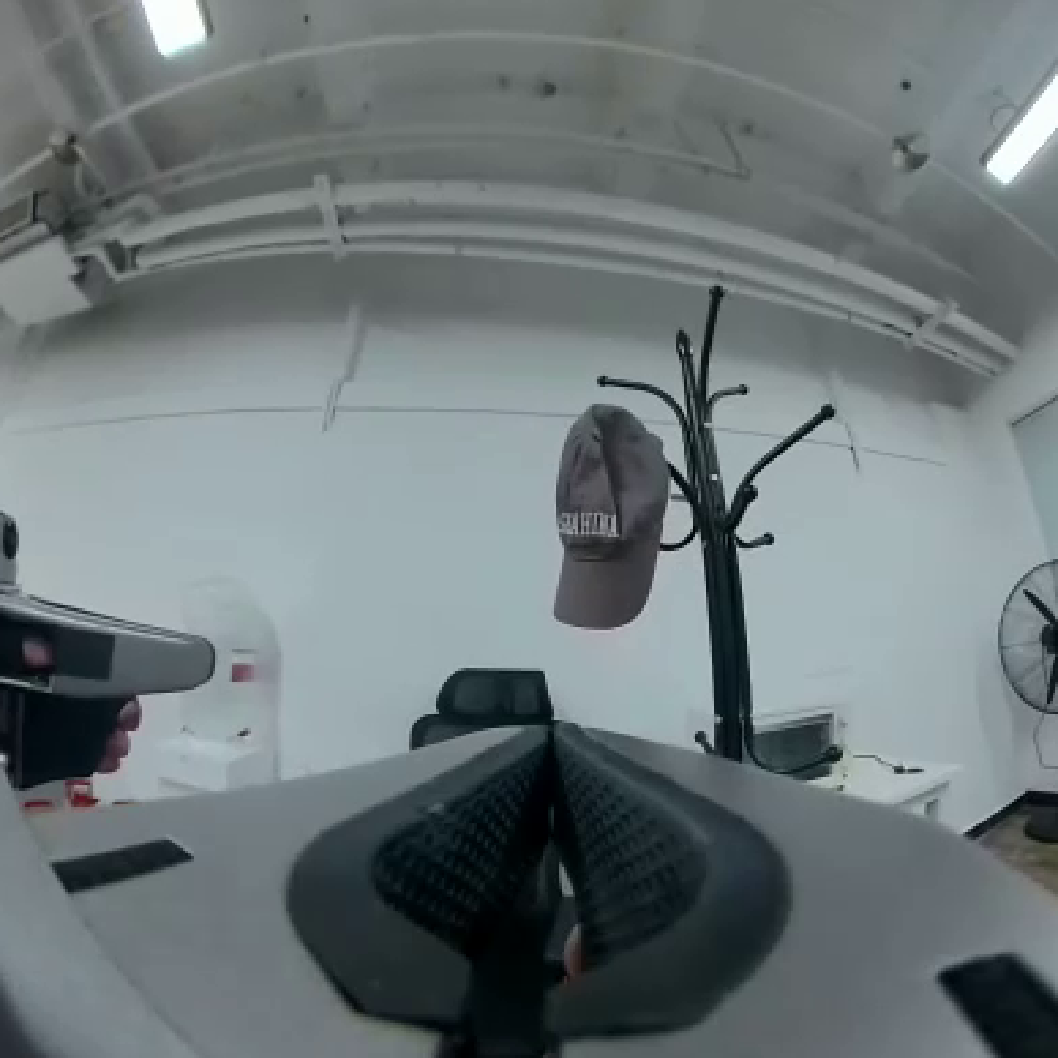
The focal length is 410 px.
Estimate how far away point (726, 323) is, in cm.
211.8
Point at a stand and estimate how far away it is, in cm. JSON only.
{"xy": [702, 486], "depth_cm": 62.6}
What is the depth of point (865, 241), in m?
1.90
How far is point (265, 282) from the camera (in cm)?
182.7
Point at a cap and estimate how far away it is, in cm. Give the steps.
Location: (612, 486)
Opposite edges: (556, 517), (663, 519)
Size in the image = sqrt((663 - 556)**2 + (519 - 517)**2) = 107 px
Actual size ~ 12.8 cm
Depth = focal length * actual size / size in the image = 410 * 12.8 / 107 = 49.0 cm
